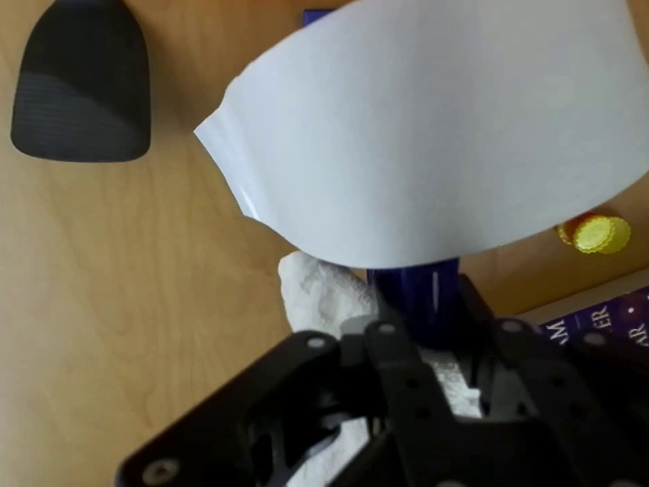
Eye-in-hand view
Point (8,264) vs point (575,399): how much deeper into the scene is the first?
About 0.330m
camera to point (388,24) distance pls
About 0.114m
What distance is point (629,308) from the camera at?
About 0.394m
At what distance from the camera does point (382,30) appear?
About 0.115m
